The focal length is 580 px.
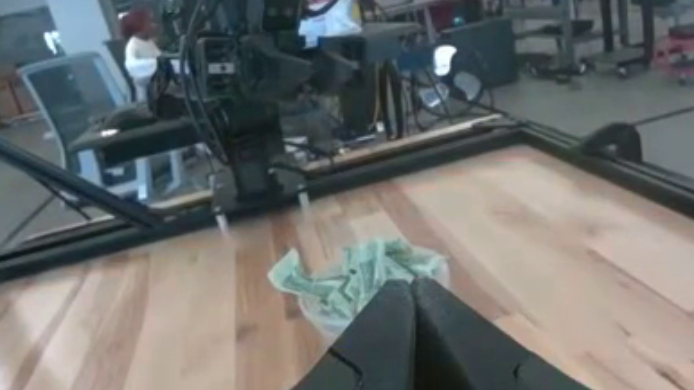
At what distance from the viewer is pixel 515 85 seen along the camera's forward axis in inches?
167.65

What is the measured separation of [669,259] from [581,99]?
3.754 meters

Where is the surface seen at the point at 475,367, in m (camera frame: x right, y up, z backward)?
(0.016, -0.021, -0.070)

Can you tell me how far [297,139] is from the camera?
81.5 cm

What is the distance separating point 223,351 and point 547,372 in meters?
0.423

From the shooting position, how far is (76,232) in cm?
77.7

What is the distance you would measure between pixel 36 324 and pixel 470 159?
53.7 cm

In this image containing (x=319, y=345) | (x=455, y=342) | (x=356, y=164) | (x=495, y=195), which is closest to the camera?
(x=455, y=342)

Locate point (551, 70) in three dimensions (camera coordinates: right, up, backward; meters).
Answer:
(1.482, 0.899, -4.210)

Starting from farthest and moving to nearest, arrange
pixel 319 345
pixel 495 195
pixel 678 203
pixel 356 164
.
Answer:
pixel 356 164, pixel 495 195, pixel 678 203, pixel 319 345

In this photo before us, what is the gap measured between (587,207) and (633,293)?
0.155 meters

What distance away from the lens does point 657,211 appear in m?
0.519

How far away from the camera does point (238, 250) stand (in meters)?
0.647

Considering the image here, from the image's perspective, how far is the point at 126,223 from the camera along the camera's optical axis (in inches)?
30.03

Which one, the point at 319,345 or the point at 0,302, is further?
the point at 0,302

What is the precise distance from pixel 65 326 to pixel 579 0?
439.9cm

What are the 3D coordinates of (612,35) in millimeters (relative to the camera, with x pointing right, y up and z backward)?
(1943, 1171, -4233)

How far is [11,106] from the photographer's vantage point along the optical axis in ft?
14.133

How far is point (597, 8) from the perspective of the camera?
4207 millimetres

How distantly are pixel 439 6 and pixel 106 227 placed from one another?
3.847 metres

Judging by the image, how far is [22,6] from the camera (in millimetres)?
4148

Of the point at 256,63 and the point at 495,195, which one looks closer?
the point at 256,63

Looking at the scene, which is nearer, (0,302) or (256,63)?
(256,63)
